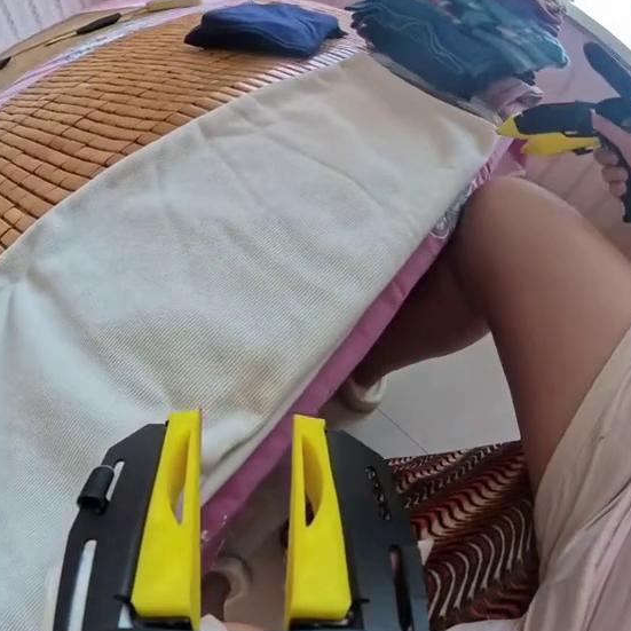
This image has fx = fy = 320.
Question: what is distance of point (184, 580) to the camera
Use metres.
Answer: The camera is 0.048 m from point (184, 580).

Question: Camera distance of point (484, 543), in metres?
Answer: Maybe 0.240 m.

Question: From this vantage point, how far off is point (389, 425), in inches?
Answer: About 34.2 in from the camera.

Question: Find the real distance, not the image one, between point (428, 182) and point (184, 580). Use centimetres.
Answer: Looks like 48.0 cm.

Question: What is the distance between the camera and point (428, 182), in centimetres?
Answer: Approximately 42.4 cm.

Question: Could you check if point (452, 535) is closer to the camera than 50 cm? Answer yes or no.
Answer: yes

